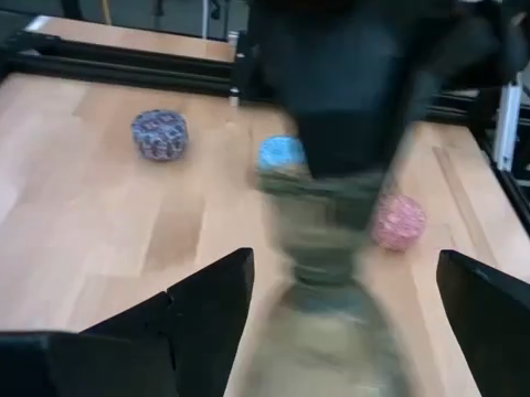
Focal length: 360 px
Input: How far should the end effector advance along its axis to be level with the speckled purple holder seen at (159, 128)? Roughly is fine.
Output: The speckled purple holder seen at (159, 128): 13in.
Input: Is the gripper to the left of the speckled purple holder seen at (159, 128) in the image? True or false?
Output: false
